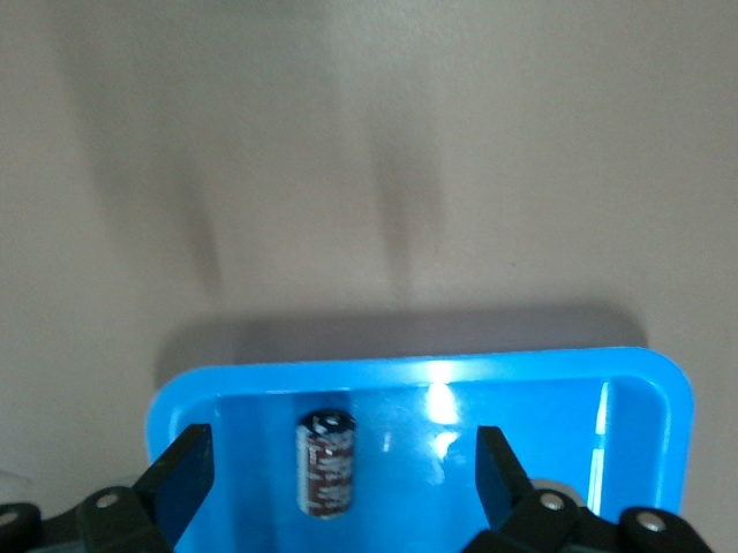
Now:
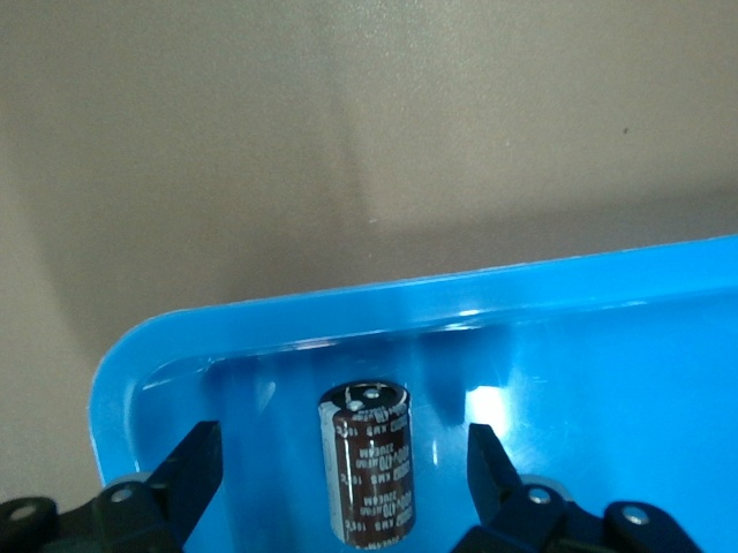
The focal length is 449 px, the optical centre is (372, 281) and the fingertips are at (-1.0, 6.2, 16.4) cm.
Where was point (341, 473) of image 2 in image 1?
[307, 471]
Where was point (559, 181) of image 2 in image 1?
[469, 292]
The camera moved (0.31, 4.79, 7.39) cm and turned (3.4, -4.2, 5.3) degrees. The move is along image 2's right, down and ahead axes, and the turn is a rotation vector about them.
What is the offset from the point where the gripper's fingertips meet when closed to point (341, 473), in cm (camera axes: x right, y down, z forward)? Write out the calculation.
Match in image 1: (307, 471)
Lens distortion: small
Corrected for the turn = (307, 471) rotated by (-3.4, 4.2, -5.3) degrees = (358, 506)
Disparity in y = 506 - 473 = 33 px
Pixels from centre = 506 - 281 = 225 px
Depth = (focal length * move down - pixels from centre * move ahead) / disparity = (449 * 4.79 - 225 * 7.39) / 33 = (2150.71 - 1662.75) / 33 = 487.96 / 33 = 14.8 cm
Right of the camera = (x - centre x) * depth / focal length = (341 - 372) * 14.8 / 449 = -1.0 cm
Down from the camera = (y - centre y) * depth / focal length = (473 - 281) * 14.8 / 449 = 6.3 cm
Offset = (right, down, depth) - fingertips = (-1.0, 6.3, 14.8) - (-1.0, 6.2, 16.4) = (0.0, 0.1, -1.6) cm
Between the fingers? yes
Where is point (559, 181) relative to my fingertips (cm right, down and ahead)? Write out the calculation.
Match in image 1: (469, 292)
Lens distortion: small
Corrected for the turn = (469, 292) rotated by (-3.4, 4.2, -5.3) degrees = (506, 308)
Disparity in y = 308 - 181 = 127 px
Pixels from centre = 308 - 281 = 27 px
Depth = (focal length * move down - pixels from centre * move ahead) / disparity = (449 * 4.79 - 27 * 7.39) / 127 = (2150.71 - 199.53) / 127 = 1951.18 / 127 = 15.4 cm
Right of the camera = (x - centre x) * depth / focal length = (559 - 372) * 15.4 / 449 = 6.4 cm
Down from the camera = (y - centre y) * depth / focal length = (181 - 281) * 15.4 / 449 = -3.4 cm
Offset = (right, down, depth) - fingertips = (6.4, -3.4, 15.4) - (-1.0, 6.2, 16.4) = (7.4, -9.6, -1.0) cm
Between the fingers? no
